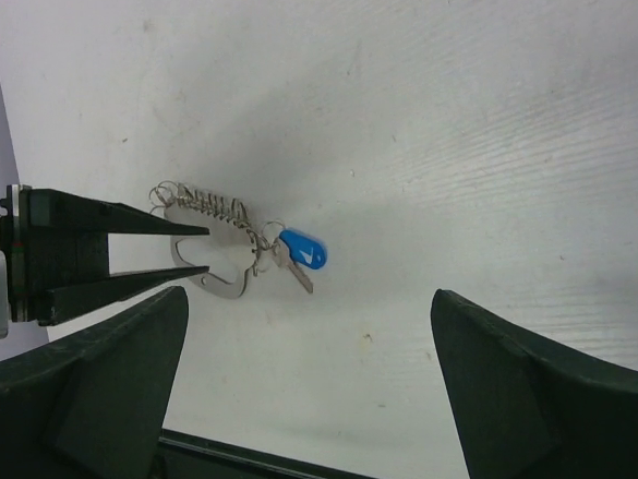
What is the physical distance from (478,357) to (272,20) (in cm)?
31.4

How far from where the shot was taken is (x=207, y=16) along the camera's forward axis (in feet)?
1.26

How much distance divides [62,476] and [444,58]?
26.1 centimetres

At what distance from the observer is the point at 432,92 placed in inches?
10.21

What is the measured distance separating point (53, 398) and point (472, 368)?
3.68 inches

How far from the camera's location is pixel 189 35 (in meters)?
0.40

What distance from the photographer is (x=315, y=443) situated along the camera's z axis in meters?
0.35

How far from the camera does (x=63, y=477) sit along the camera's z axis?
2.95 inches

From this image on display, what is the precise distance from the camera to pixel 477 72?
24.2 centimetres

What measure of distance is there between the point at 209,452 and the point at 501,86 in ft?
1.44

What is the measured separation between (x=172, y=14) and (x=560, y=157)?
0.38 metres

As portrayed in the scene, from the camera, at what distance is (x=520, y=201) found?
23.4 centimetres

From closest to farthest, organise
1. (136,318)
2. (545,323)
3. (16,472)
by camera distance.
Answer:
1. (16,472)
2. (136,318)
3. (545,323)

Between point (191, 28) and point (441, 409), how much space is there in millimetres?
387

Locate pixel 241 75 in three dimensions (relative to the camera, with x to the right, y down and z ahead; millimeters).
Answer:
(-66, -139, 363)

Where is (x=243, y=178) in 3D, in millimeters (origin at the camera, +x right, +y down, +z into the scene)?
(-66, -53, 375)

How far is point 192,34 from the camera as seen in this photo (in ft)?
1.31

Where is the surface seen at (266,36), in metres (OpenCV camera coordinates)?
(-0.042, -0.162, 0.341)

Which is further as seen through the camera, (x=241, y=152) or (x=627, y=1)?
(x=241, y=152)

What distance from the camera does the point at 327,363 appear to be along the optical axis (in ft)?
1.10

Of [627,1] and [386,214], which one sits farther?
[386,214]

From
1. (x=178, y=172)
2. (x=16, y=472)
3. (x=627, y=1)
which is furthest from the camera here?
(x=178, y=172)

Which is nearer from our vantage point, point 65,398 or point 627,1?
point 65,398
